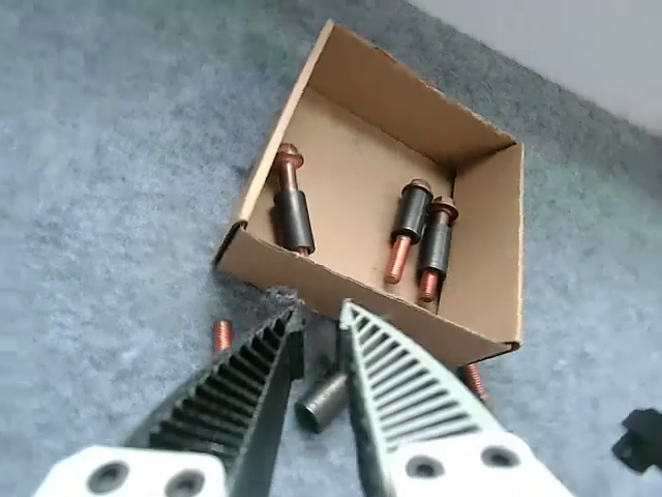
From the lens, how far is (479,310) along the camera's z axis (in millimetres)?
262

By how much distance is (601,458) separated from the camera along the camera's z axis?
0.297m

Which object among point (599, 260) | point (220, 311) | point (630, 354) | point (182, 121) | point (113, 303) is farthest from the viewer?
point (599, 260)

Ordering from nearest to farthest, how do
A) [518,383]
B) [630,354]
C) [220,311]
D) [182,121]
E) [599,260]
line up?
[220,311]
[182,121]
[518,383]
[630,354]
[599,260]

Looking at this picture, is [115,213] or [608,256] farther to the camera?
[608,256]

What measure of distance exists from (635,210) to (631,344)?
160 millimetres

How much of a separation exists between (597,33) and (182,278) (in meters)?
0.430

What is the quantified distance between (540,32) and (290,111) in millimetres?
321

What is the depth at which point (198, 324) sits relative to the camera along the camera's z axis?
0.223 metres

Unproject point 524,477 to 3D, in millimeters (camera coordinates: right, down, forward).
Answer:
(28, 33, 67)

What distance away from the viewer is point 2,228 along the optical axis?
203 millimetres

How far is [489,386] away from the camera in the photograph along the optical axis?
284 millimetres

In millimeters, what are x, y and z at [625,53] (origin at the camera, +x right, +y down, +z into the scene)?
(280, -185, 443)

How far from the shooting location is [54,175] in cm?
22.1

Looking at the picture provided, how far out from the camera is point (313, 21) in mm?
351

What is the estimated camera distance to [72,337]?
0.651 ft

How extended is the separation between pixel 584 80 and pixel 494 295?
0.335 meters

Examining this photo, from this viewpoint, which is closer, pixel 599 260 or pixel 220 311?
pixel 220 311

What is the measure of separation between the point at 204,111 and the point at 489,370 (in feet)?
0.764

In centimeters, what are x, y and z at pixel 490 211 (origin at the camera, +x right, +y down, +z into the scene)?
(10.3, -2.4, 30.1)

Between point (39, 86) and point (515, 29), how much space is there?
0.393 metres

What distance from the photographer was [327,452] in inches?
8.85
